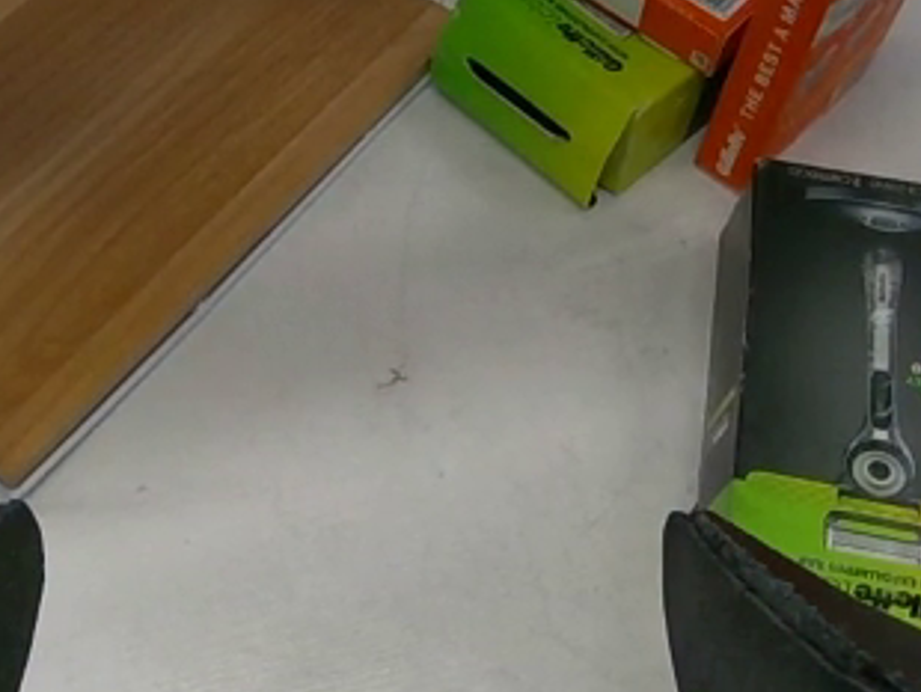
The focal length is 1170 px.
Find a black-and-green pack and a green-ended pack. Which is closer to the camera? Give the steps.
Black-and-green pack: pixel (871, 396), depth ≈ 39.9 cm
Green-ended pack: pixel (565, 84), depth ≈ 47.0 cm
Depths: 39.9 < 47.0
Answer: black-and-green pack
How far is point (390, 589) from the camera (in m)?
0.424
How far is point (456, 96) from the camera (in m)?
0.516
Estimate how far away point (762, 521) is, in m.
0.380
